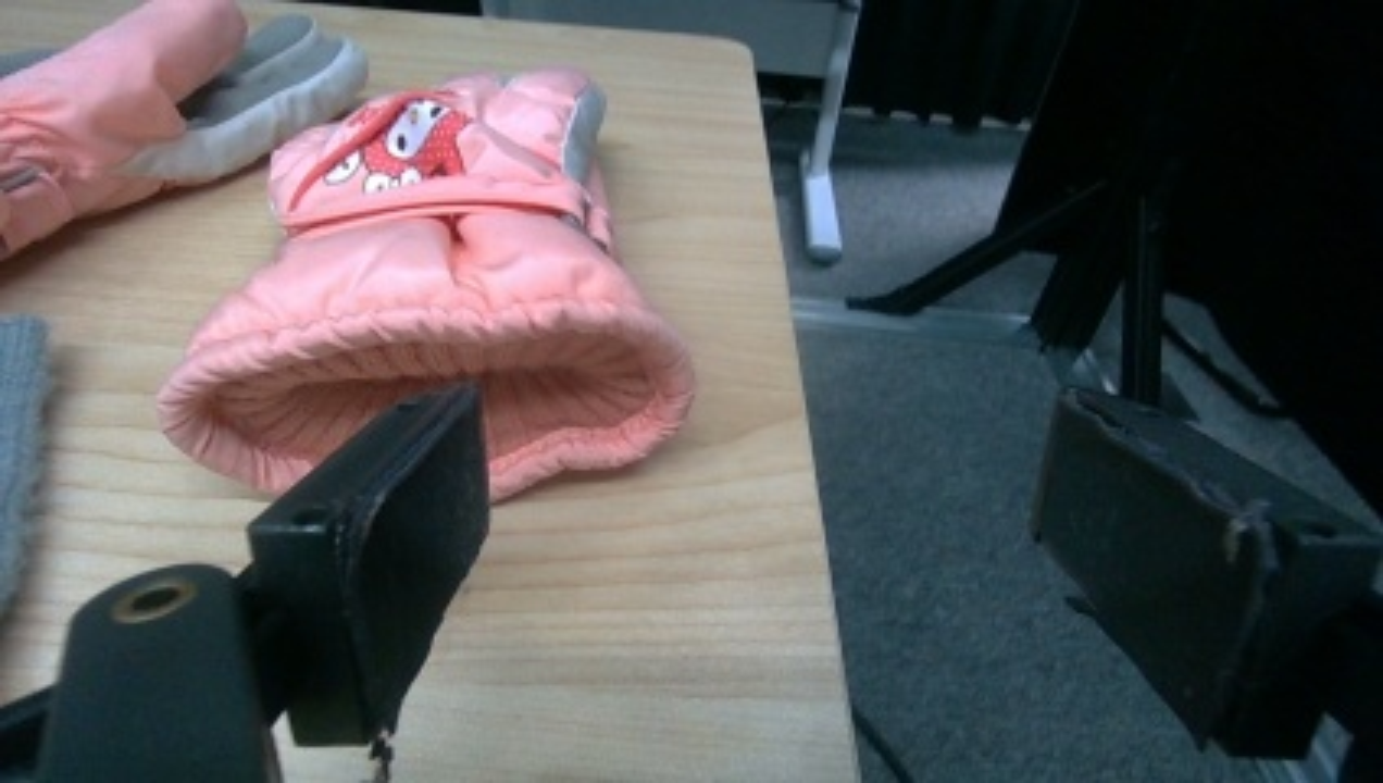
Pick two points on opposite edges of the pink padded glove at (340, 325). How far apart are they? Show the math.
Real size ≈ 8.0 cm
Edges: (175, 372), (609, 251)
Size in the image = √((609 - 175)² + (372 - 251)²) = 451 px
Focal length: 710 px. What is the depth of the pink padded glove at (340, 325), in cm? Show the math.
Distance = focal length · real size / size in the image = 710 · 8.0 / 451 = 12.6 cm
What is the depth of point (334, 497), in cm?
6.4
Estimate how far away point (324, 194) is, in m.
0.195
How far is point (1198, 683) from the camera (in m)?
0.066
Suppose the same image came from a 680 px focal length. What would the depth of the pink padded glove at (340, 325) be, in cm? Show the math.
Distance = focal length · real size / size in the image = 680 · 8.0 / 451 = 12.1 cm
